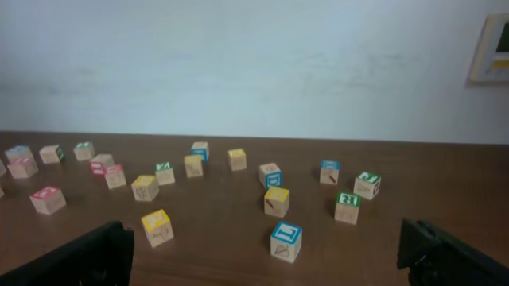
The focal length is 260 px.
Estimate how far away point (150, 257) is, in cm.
32.5
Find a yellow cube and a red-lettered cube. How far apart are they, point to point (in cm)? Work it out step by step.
Yellow cube: pixel (156, 222), depth ≈ 34.2 cm
Red-lettered cube: pixel (48, 199), depth ≈ 40.8 cm
Gap across the image ≈ 19.8 cm
Depth gap = 40.8 - 34.2 = 6.6 cm
Total distance = sqrt(gap across the image^2 + depth gap^2) = sqrt(19.8^2 + 6.6^2) = 20.9 cm
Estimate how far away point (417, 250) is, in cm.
7.9
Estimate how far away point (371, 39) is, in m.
0.538
